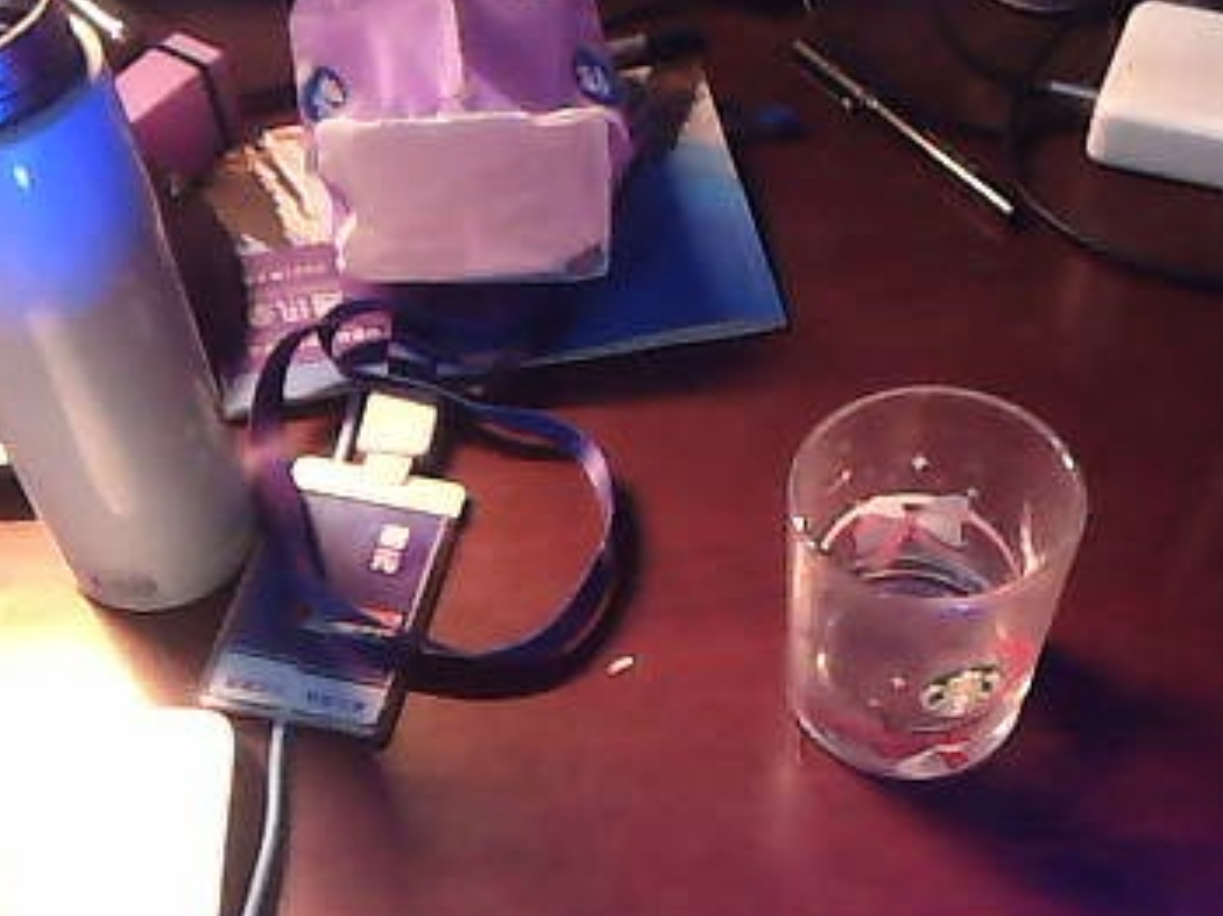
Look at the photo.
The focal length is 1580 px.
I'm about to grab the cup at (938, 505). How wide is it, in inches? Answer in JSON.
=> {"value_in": 2.8}
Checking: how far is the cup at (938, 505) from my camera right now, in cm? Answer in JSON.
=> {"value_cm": 45.6}
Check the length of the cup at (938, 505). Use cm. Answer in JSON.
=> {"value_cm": 11.3}
